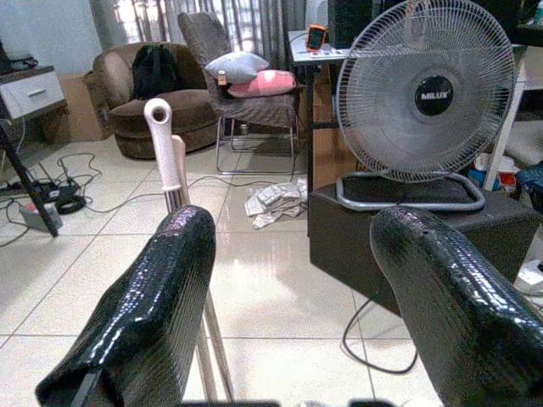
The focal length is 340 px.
So how far is the spot at pixel (x=327, y=390) from the grip located at (x=162, y=135)? Roughly is fine. Write numbers in words.
Answer:
seventy-seven centimetres
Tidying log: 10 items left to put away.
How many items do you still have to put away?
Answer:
10 items
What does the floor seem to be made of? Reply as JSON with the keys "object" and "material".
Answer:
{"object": "floor", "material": "tile"}
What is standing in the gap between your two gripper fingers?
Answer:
Shiny poles with pale grips
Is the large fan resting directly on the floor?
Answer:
No, it's on a dark box
